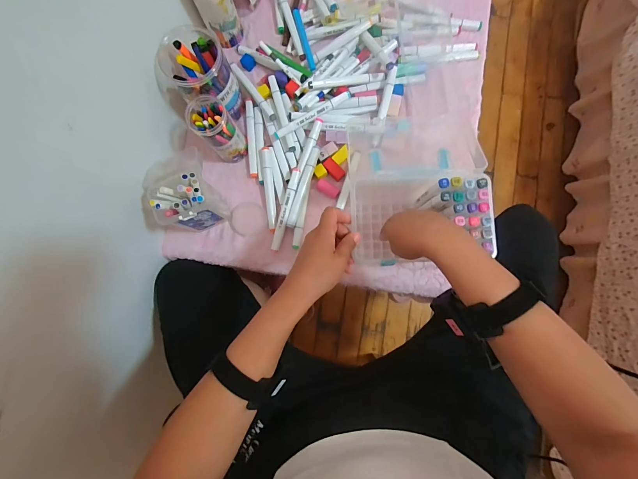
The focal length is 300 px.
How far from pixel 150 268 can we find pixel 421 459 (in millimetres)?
502

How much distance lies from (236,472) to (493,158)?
1.15 m

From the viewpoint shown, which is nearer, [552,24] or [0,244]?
[0,244]

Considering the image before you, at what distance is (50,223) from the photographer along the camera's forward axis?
0.36 metres

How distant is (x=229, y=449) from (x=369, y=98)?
1.869 feet

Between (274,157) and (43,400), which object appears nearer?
(43,400)

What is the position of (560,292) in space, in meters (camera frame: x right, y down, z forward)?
(0.753, 0.164, 0.947)

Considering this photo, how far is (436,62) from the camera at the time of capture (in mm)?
569

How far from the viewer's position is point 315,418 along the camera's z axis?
1.278ft

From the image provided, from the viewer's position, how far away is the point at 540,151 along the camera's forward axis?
1.06m

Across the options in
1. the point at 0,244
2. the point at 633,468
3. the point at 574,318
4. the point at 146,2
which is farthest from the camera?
the point at 574,318

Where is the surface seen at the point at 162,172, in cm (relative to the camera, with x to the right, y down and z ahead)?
(-26.8, -11.4, 52.0)

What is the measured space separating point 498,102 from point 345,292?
0.86m

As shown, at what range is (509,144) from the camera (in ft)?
3.49

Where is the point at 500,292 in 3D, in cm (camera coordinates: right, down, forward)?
(17.9, 5.2, 30.0)

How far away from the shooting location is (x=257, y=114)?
57.9 centimetres

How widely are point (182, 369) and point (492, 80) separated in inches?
51.74

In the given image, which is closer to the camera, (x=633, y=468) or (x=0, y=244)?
(x=633, y=468)

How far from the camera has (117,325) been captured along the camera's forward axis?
49.1 centimetres

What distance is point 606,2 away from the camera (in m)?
0.95

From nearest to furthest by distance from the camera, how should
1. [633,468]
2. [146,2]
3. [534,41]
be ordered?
[633,468] → [146,2] → [534,41]

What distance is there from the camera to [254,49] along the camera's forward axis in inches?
23.72

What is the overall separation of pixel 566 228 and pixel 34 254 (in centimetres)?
124.5
